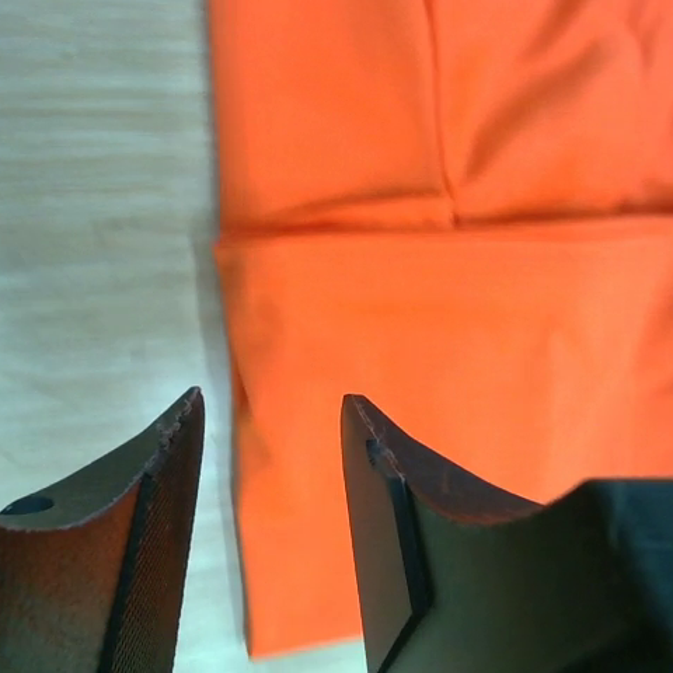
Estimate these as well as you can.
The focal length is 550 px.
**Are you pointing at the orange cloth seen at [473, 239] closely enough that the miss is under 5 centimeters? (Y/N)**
N

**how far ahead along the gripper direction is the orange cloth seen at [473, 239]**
9.5 centimeters

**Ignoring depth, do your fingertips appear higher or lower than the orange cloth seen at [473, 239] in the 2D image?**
lower

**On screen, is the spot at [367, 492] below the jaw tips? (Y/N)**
Y

